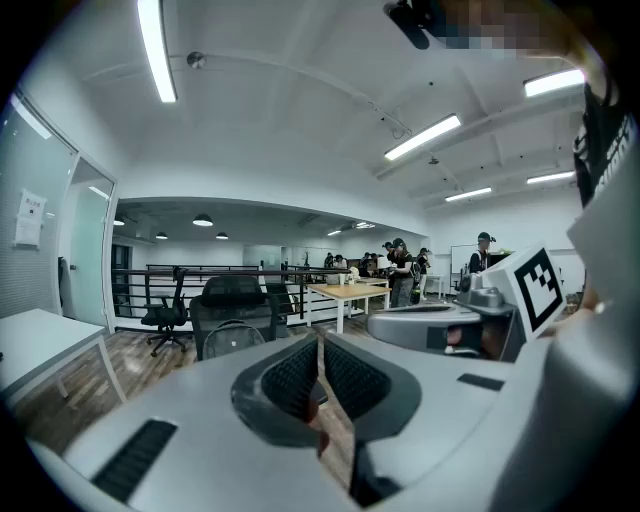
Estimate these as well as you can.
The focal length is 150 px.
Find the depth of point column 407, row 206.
roughly 13.7ft
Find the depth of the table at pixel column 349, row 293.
roughly 6.2ft
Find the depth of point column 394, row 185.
roughly 12.9ft
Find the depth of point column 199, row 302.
roughly 2.3ft
